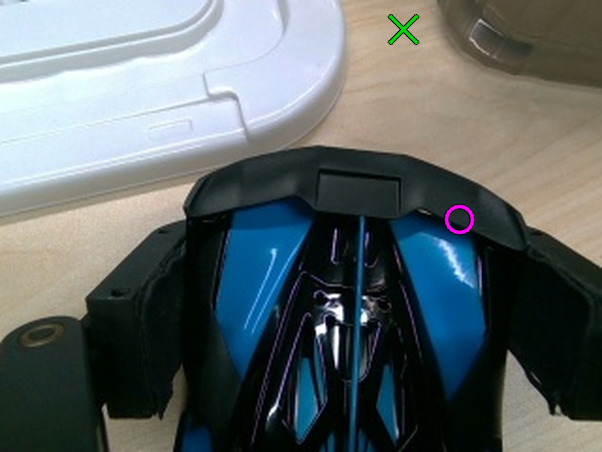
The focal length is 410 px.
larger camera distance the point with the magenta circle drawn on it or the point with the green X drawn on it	the point with the green X drawn on it
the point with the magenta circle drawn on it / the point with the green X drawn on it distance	9.1 cm
